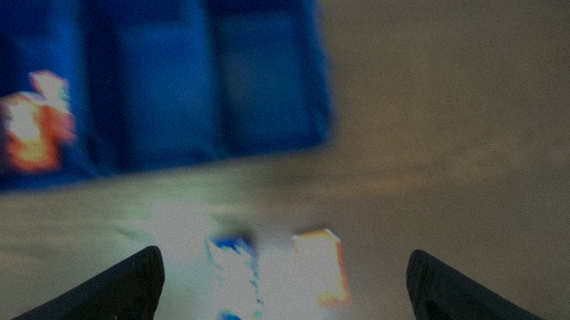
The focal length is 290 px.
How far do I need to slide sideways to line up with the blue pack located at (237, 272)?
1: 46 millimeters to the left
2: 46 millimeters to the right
1: 46 millimeters to the left
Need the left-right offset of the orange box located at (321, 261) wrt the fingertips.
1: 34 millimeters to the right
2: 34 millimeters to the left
1: 34 millimeters to the right
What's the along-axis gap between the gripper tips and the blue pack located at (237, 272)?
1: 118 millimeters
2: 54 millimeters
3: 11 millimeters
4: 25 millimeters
1: 118 millimeters
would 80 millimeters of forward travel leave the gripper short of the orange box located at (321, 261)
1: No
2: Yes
2: Yes
